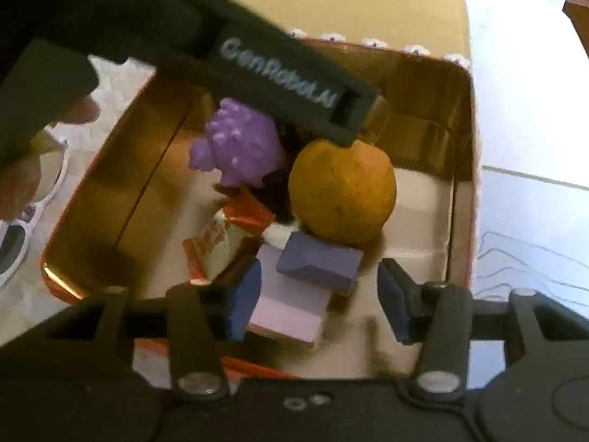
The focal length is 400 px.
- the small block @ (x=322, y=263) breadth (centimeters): 2.1
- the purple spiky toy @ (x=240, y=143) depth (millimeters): 205
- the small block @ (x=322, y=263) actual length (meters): 0.037
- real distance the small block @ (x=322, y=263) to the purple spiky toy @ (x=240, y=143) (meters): 0.074
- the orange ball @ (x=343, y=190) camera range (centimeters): 18.0
